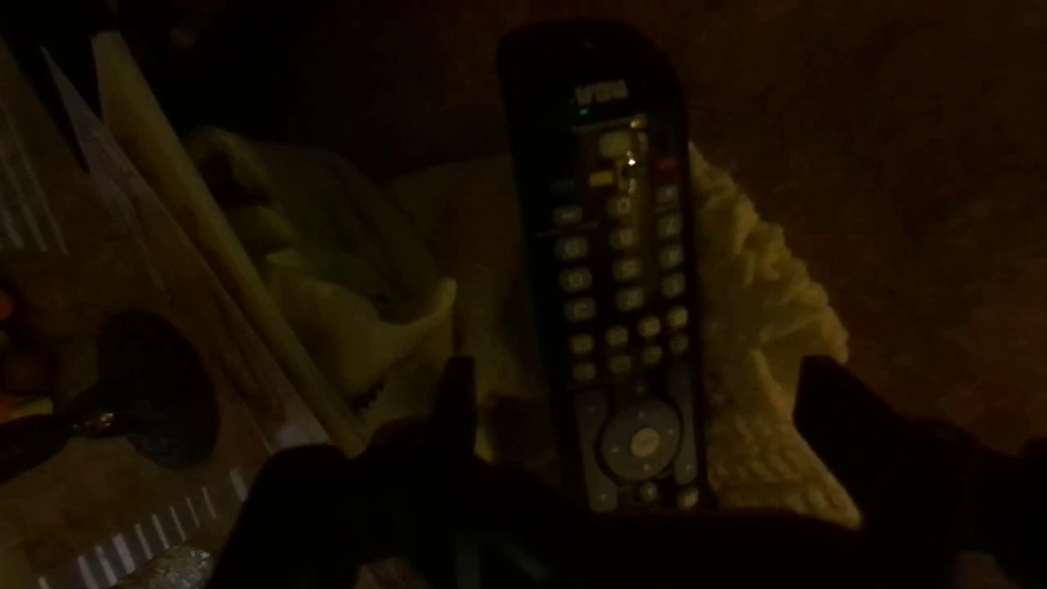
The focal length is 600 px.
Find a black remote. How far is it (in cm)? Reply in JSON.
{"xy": [590, 88], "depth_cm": 14.5}
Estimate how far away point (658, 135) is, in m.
0.151
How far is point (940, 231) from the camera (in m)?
0.165
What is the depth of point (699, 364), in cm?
17.6
